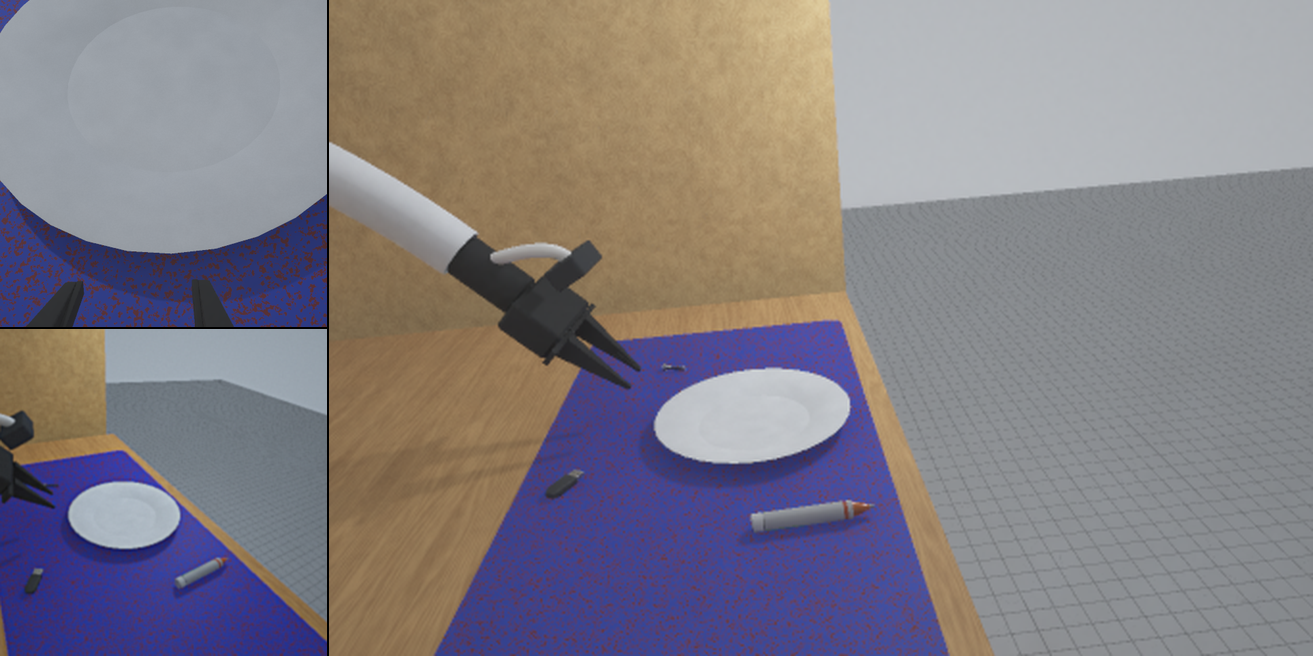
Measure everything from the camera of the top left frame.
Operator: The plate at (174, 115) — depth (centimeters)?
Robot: It's roughly 22 centimeters from the lens.
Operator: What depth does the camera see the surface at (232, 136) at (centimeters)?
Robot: Approximately 21 centimeters.
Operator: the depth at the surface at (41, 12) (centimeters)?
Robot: Maybe 25 centimeters.
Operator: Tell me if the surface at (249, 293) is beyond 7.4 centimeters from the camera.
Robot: Yes.
